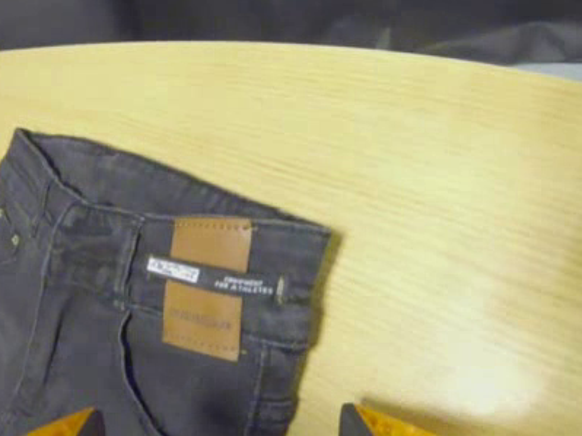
Prompt: Work out whether the spot at (401, 95) or the spot at (92, 143) is the more distant one.
Response: the spot at (92, 143)

Prompt: When you look at this picture and think about how far things are from the camera, which would you say is nearer, the waist at (158, 223) or the spot at (346, 366)?
Response: the spot at (346, 366)

Prompt: Range to the small dark tag at (215, 279) in cm?
Response: ~21 centimeters

